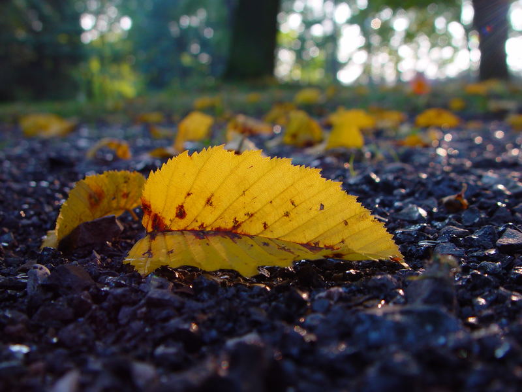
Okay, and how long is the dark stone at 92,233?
around 1.9 centimetres
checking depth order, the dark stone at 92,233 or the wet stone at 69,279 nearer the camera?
the wet stone
